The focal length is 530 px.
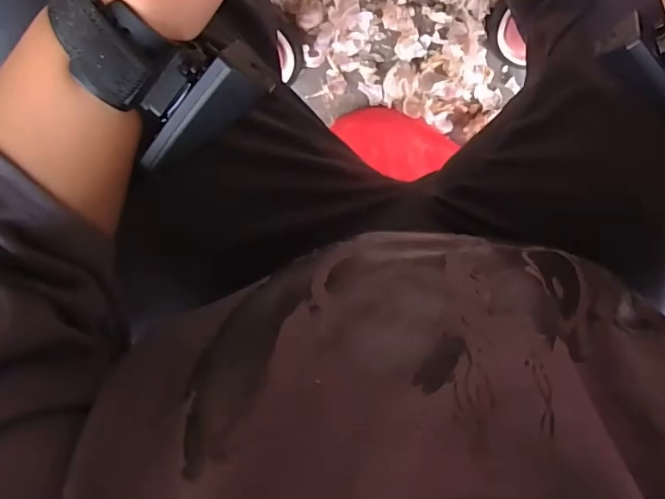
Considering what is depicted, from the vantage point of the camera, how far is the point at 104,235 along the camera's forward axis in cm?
24.6

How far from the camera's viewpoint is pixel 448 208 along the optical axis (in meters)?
0.386

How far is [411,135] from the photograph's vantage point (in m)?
0.684

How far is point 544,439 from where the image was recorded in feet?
0.486
